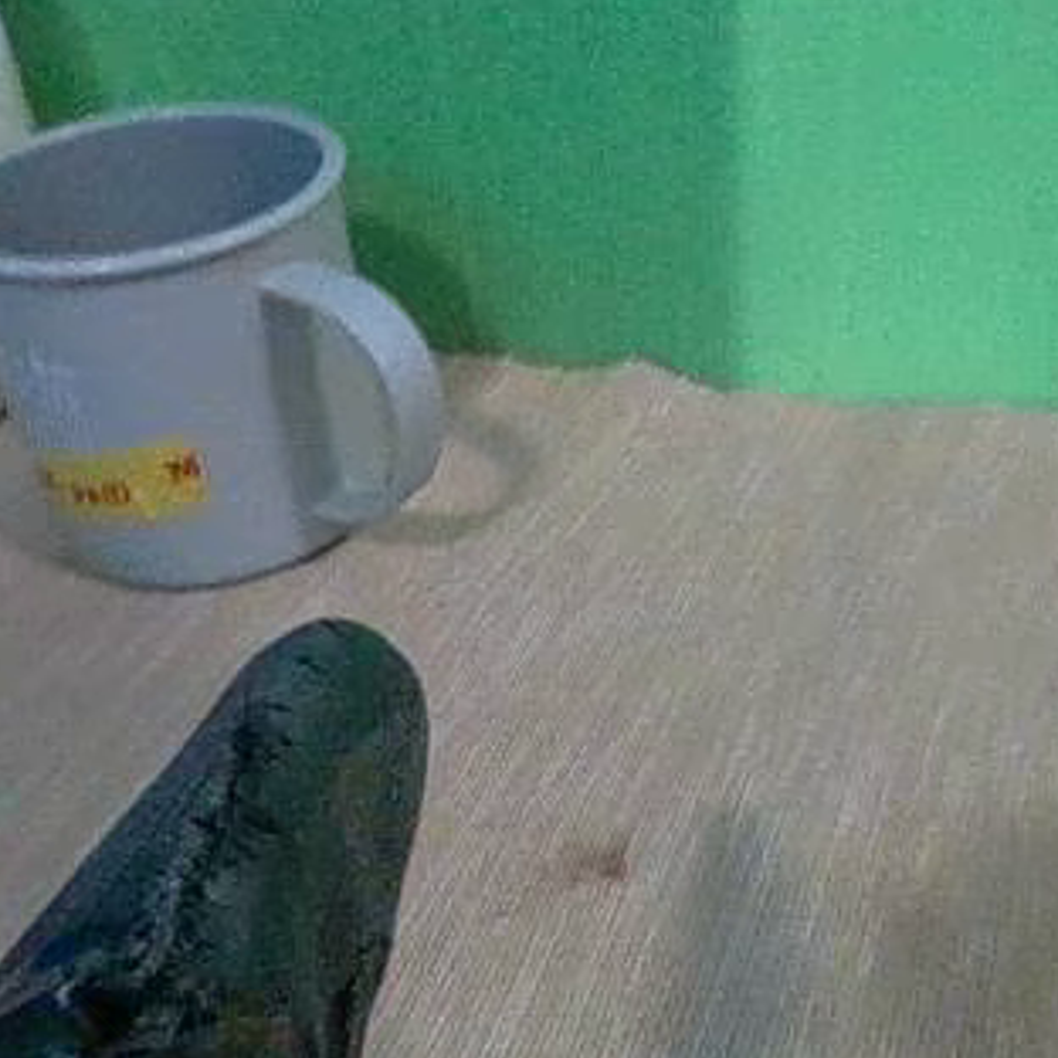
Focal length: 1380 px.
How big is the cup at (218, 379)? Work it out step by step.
Actual size ≈ 10.4 cm
Opposite edges: (102, 121), (298, 557)
Size in pixels = √((298 − 102)² + (557 − 121)²) = 478 px
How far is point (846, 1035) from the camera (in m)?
0.20
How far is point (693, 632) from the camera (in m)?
0.28
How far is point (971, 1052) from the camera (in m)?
0.20
